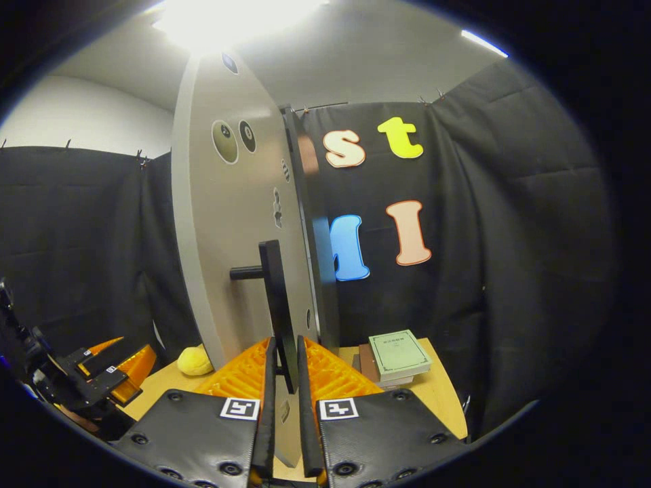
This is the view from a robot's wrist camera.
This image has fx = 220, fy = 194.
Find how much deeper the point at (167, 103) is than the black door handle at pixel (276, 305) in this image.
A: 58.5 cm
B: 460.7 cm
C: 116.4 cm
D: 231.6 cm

C

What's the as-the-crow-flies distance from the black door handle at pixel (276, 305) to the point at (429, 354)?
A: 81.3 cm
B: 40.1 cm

A

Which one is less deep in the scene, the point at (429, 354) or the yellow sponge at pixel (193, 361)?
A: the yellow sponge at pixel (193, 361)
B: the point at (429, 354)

A

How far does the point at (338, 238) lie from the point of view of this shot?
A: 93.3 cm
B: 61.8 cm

A

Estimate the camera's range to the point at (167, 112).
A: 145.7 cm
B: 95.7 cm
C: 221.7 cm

A

